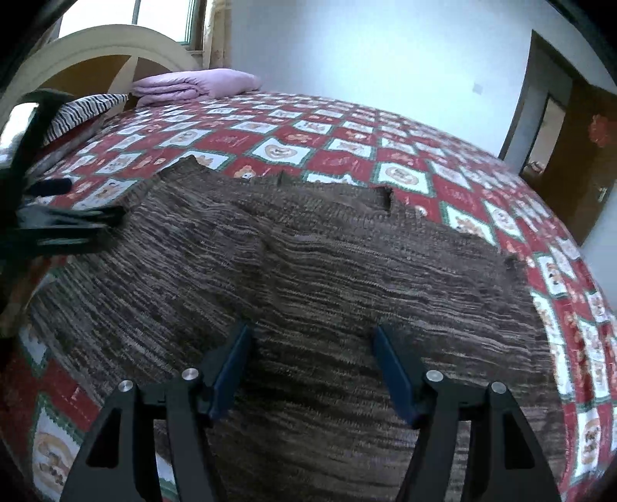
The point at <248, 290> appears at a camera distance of 13.6 centimetres.
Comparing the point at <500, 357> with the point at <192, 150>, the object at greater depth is the point at <192, 150>.
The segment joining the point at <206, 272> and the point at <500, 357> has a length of 21.0 centimetres.
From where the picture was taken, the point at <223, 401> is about 6.8 centimetres away.
